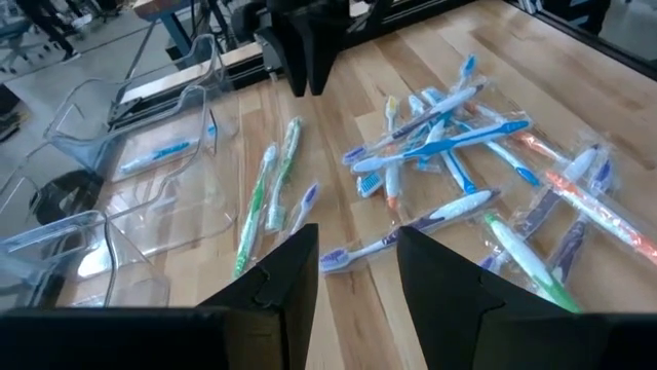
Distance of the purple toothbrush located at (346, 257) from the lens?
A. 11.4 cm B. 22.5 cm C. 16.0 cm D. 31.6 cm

D.

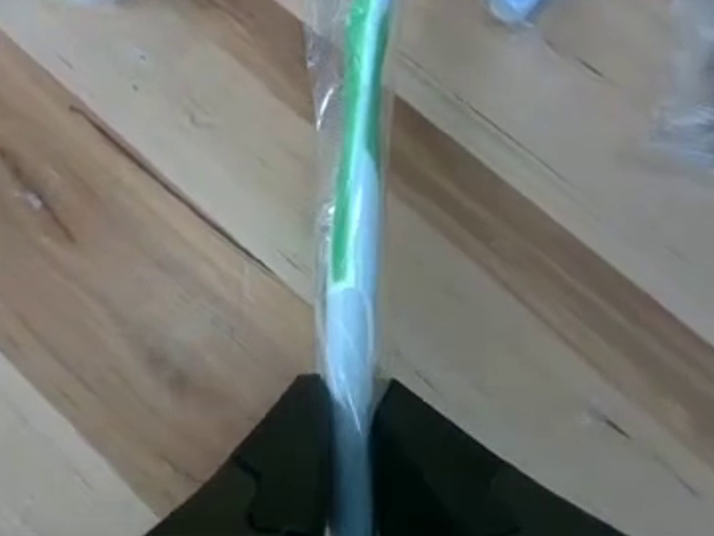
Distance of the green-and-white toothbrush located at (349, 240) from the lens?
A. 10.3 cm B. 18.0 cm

A.

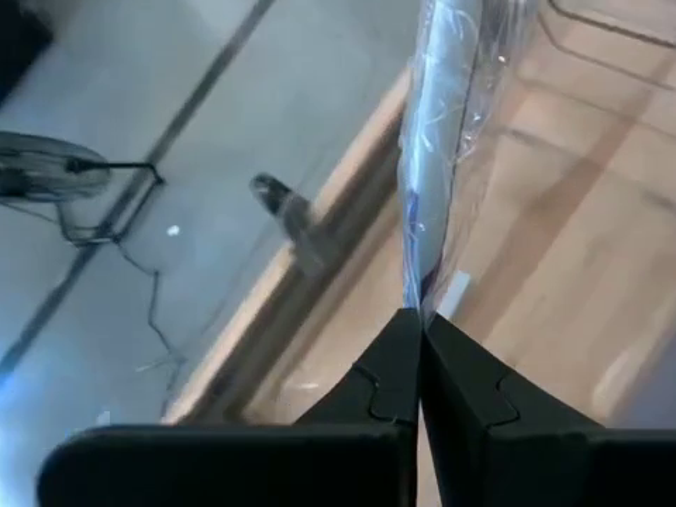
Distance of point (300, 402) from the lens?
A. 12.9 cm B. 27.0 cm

B.

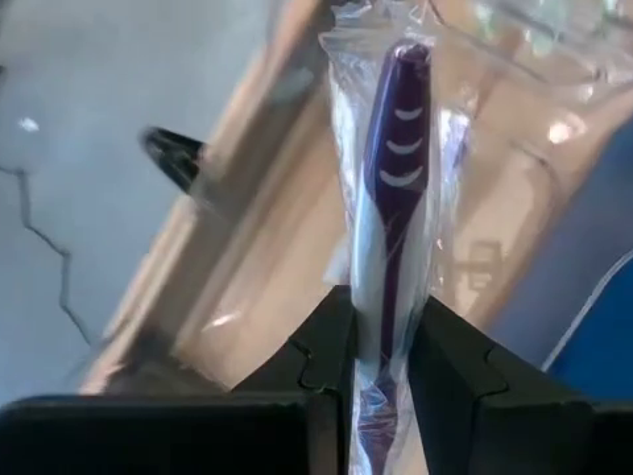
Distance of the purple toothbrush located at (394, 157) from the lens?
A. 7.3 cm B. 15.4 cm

A.

